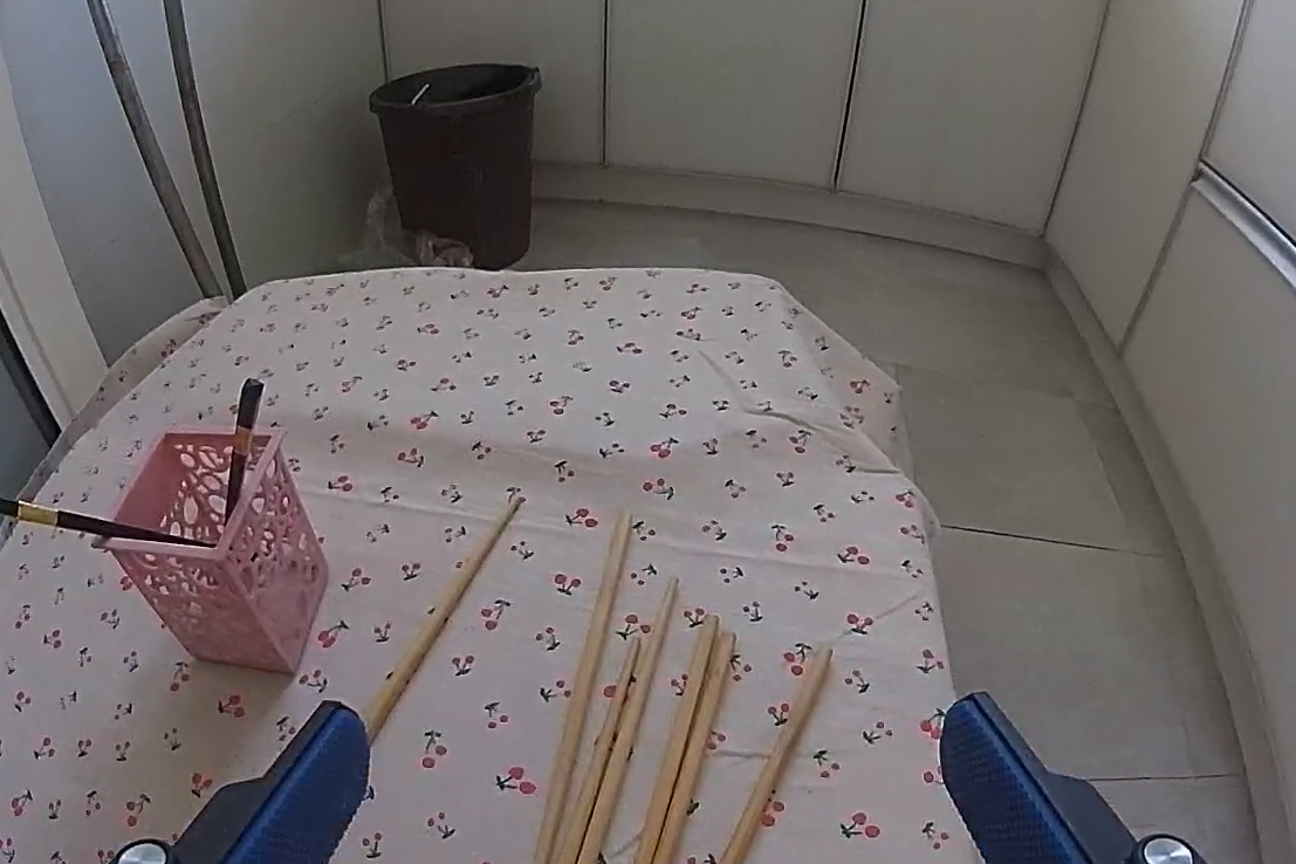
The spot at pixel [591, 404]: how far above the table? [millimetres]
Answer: 0mm
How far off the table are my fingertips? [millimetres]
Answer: 179mm
